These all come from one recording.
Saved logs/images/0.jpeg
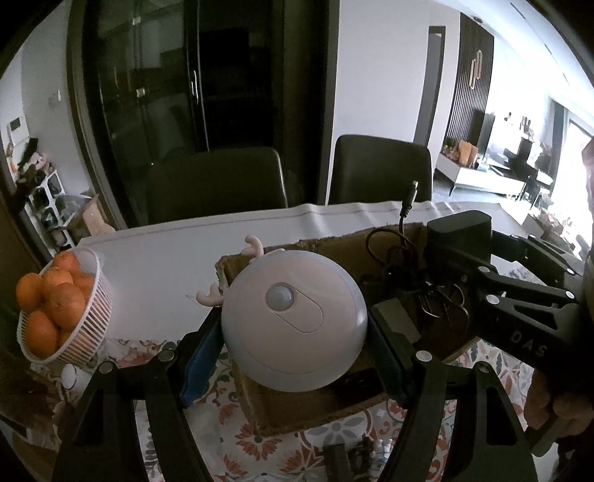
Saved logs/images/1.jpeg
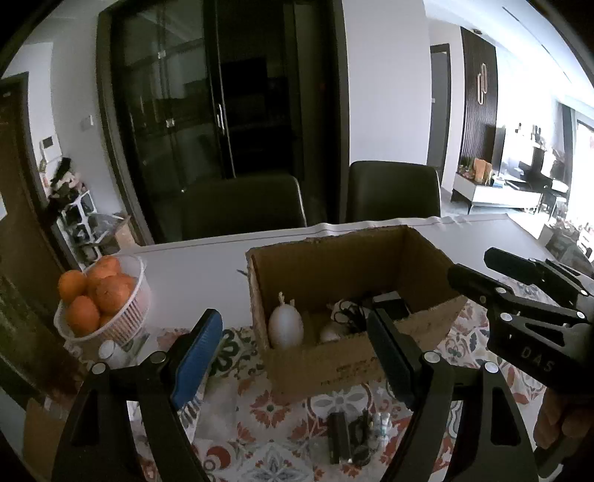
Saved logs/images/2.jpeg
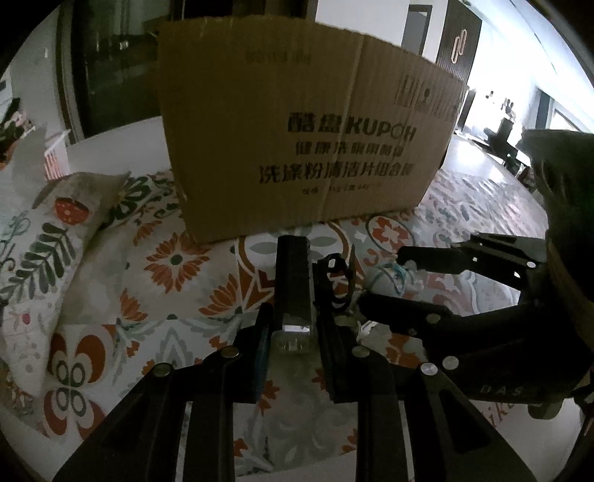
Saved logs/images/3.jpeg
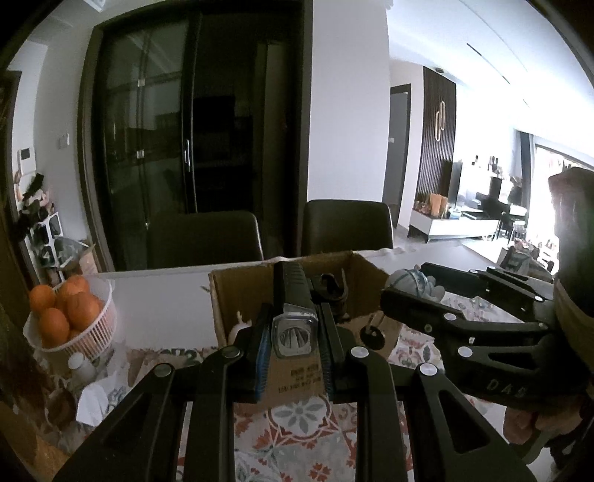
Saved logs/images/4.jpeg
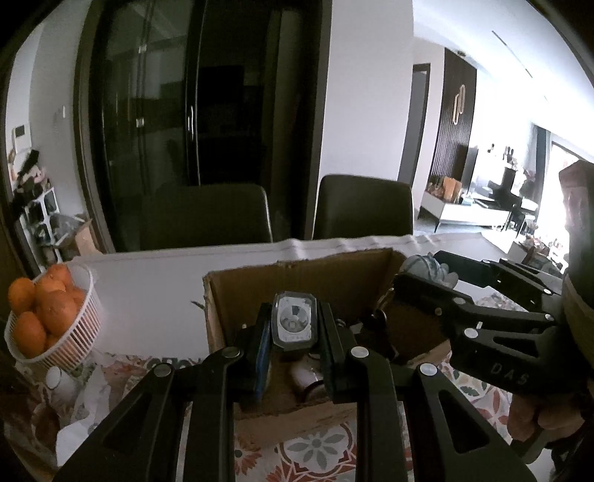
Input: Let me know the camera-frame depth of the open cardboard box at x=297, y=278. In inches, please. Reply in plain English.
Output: Looking through the camera, the open cardboard box at x=297, y=278 is about 9.7 inches away.
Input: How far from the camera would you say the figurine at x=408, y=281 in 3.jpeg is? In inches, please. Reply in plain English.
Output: Along the camera's viewing axis, the figurine at x=408, y=281 in 3.jpeg is 5.1 inches out.
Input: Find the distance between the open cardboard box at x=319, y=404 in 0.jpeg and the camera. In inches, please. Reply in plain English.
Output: The camera is separated from the open cardboard box at x=319, y=404 in 0.jpeg by 8.7 inches.
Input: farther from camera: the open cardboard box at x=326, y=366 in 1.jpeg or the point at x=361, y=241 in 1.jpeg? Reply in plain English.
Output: Ranking the open cardboard box at x=326, y=366 in 1.jpeg and the point at x=361, y=241 in 1.jpeg by depth, the farther comes out as the point at x=361, y=241 in 1.jpeg.
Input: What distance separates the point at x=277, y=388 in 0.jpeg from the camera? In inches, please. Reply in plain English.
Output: The image puts the point at x=277, y=388 in 0.jpeg at a depth of 3.5 inches.
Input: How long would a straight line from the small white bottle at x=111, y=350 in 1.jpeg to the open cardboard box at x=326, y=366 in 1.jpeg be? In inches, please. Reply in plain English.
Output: Straight-line distance, the small white bottle at x=111, y=350 in 1.jpeg to the open cardboard box at x=326, y=366 in 1.jpeg: 12.1 inches.
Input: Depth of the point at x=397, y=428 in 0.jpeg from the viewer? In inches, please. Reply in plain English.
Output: The distance between the lens and the point at x=397, y=428 in 0.jpeg is 7.8 inches.
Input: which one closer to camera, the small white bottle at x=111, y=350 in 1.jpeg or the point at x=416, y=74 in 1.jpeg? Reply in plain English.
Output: In the comparison between the small white bottle at x=111, y=350 in 1.jpeg and the point at x=416, y=74 in 1.jpeg, the closer to the camera is the small white bottle at x=111, y=350 in 1.jpeg.
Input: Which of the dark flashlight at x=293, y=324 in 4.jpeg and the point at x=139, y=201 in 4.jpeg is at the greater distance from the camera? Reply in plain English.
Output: Of the dark flashlight at x=293, y=324 in 4.jpeg and the point at x=139, y=201 in 4.jpeg, the more distant from the viewpoint is the point at x=139, y=201 in 4.jpeg.
